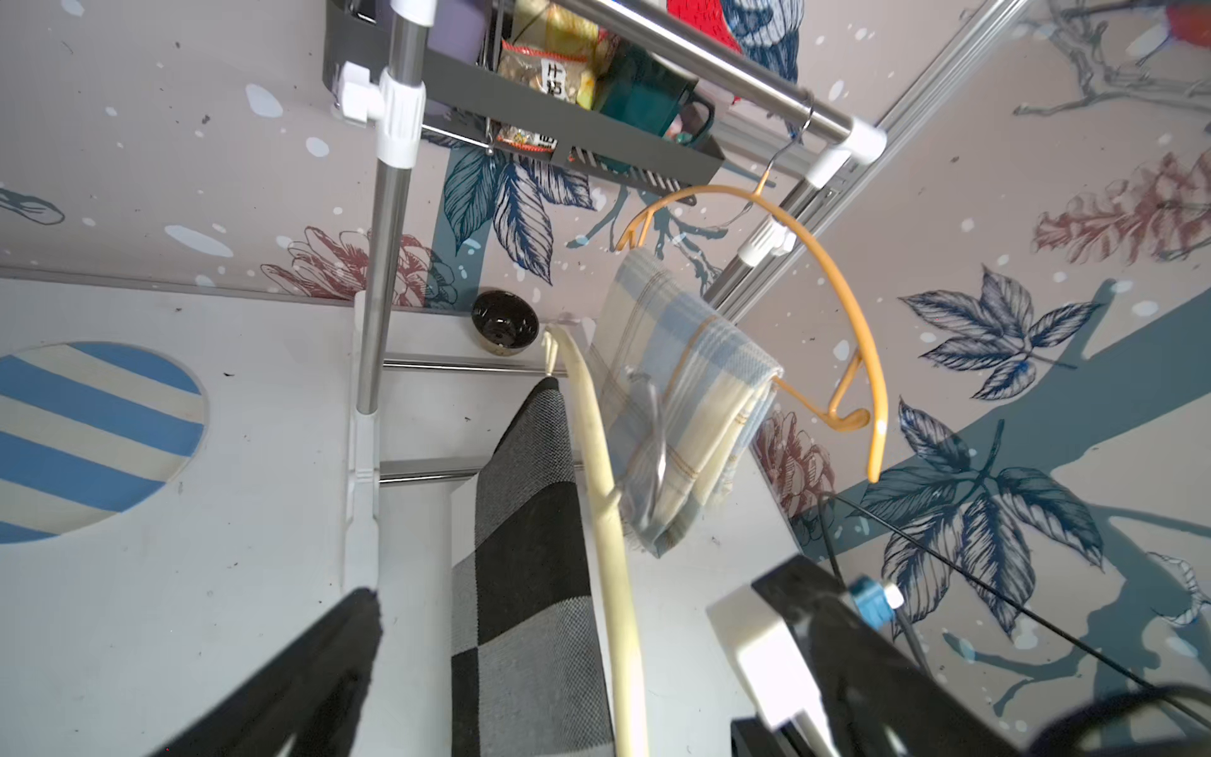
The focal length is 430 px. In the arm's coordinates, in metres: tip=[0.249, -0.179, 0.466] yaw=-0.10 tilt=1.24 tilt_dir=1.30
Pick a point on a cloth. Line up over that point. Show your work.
Cloth: at (662, 332)
Going straight down, the gripper lands at: (385, 735)
Gap right in the picture: about 0.158 m
Gap up in the picture: about 0.310 m
Picture right, in the arm's axes = (cos(yaw), sin(yaw)) = (cos(-0.10), sin(-0.10)) = (0.995, -0.100)
Picture up, in the arm's axes = (-sin(yaw), cos(yaw)) = (0.100, 0.995)
Move = gap right * picture right + gap up * picture up = 0.158 * (0.995, -0.100) + 0.310 * (0.100, 0.995) = (0.188, 0.293) m
Target = tip + move = (0.249, -0.179) + (0.188, 0.293) = (0.437, 0.114) m
Distance to move = sqrt(0.188^2 + 0.293^2) = 0.348 m
Lined up before the move (within 0.02 m)? 0.348 >= 0.02, so no
